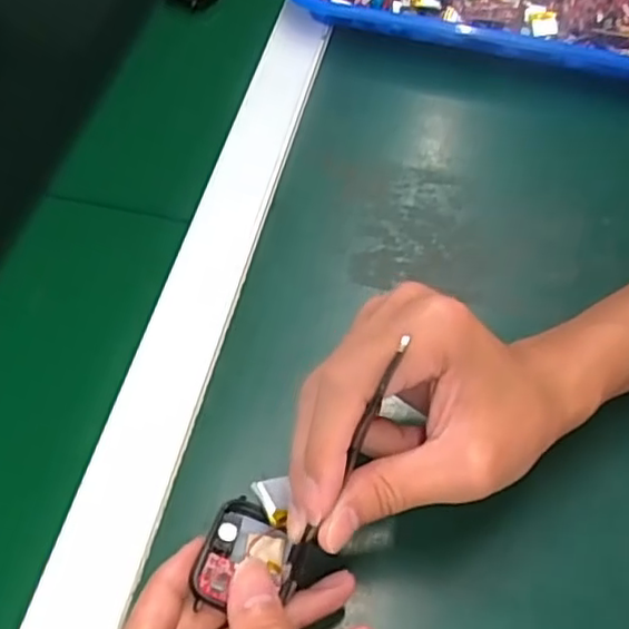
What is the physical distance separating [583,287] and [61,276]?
0.316 meters

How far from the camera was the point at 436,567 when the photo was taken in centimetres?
32.2

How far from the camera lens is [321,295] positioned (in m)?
0.410

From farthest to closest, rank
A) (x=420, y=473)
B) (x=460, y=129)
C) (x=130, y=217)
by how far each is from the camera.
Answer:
(x=460, y=129), (x=130, y=217), (x=420, y=473)

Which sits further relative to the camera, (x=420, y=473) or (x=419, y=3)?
(x=419, y=3)

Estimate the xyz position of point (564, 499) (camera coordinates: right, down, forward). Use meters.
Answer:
(0.119, 0.088, 0.335)

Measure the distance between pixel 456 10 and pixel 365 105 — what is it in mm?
95

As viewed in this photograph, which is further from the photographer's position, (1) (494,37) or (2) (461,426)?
(1) (494,37)

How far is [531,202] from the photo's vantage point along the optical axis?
454 mm

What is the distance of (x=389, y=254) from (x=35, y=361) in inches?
9.19

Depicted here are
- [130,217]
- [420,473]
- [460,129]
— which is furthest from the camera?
[460,129]

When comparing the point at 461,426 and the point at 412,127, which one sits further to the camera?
the point at 412,127

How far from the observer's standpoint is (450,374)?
0.270m

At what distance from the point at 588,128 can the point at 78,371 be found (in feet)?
1.257

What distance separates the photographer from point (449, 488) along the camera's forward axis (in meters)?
0.267

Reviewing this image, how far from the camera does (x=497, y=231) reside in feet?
1.421

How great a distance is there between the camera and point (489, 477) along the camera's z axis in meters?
0.266

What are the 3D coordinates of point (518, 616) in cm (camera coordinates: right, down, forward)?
(9.0, 13.3, 31.2)

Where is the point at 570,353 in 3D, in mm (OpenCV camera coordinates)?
(113, 17, 313)

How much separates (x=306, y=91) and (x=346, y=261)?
15.3cm

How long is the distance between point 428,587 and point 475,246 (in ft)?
0.659

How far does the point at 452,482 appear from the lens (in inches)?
10.46

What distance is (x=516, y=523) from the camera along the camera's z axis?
331 millimetres
